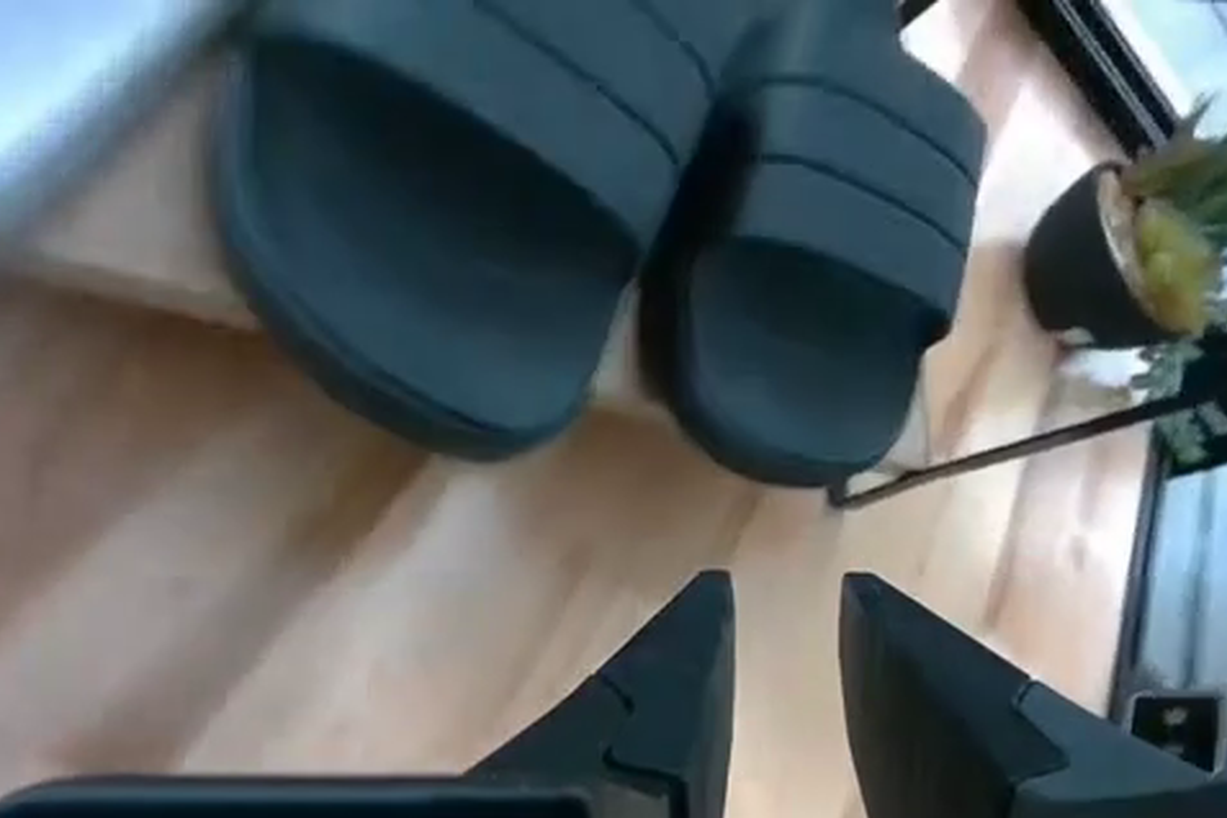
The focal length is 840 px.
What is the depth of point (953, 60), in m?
0.49
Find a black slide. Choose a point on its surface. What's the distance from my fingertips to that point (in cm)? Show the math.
Where the fingertips would meet: at (802, 616), depth ≈ 11.0 cm
Black slide: at (459, 132), depth ≈ 16.6 cm
Forward = object depth - fingertip depth = 16.6 - 11.0 = 5.6 cm
Right of the fingertips ≈ -6.3 cm
Down from the fingertips ≈ -8.7 cm
Distance = sqrt(forward^2 + right^2 + down^2) = sqrt(5.6^2 + (-6.3)^2 + (-8.7)^2) = 12.1 cm
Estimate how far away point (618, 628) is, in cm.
26.1
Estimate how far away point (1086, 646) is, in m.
0.41
